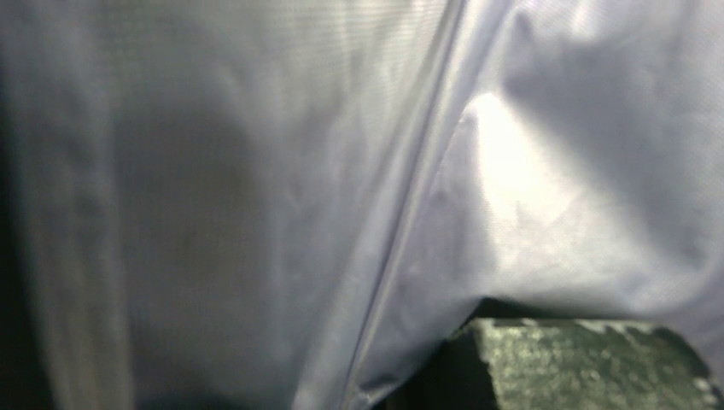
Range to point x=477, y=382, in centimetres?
~3.0 cm.
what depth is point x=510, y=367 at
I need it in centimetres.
~3.0 cm.
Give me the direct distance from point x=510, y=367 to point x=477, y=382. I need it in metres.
~0.003 m.
